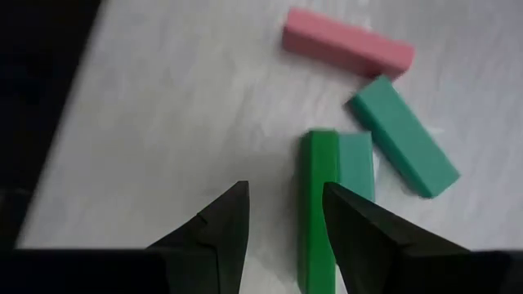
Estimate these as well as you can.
1. gripper has to go left to reach the pink block seen at (331,41)? Write 1 for yes and 0 for no.
0
2. Operator check: the green block seen at (402,138) left or right of TCP?
Right
3. Robot self-check: advance 3.8 in in gripper direction; still short of the green block seen at (402,138)? Write 1 for yes and 0 for no.
0
